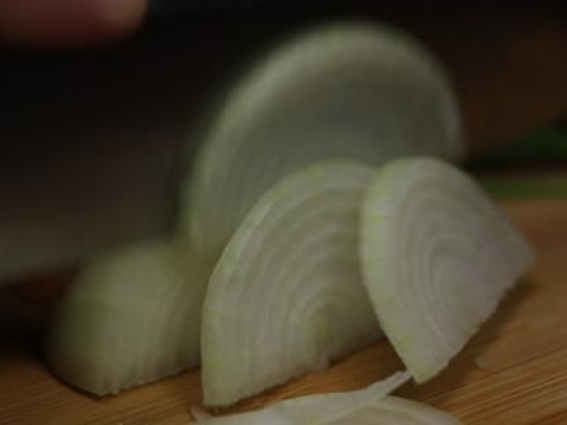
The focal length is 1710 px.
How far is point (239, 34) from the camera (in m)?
0.467
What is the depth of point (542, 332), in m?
0.384
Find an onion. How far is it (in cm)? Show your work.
Location: (314, 121)
Opposite edges: (186, 185), (434, 60)
Span in the image = √((434 - 186)² + (185 - 60)²) = 278 px
Physical span ≈ 6.3 cm
Distance = focal length × physical span / span in the image = 1710 × 6.3 / 278 = 38.8 cm
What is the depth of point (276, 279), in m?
0.358
